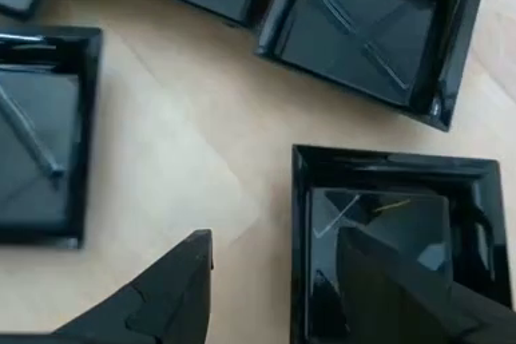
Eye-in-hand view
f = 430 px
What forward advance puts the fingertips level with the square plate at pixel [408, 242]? 1.2 cm
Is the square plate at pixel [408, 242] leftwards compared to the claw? nope
